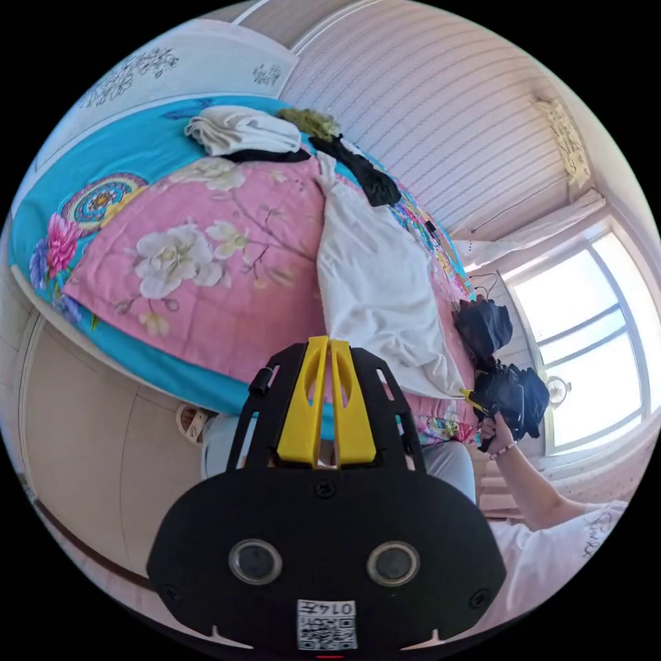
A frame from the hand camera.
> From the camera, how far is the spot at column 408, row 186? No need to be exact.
162 cm
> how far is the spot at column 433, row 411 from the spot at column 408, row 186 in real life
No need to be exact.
221 cm
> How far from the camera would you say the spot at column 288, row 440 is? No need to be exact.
6 cm
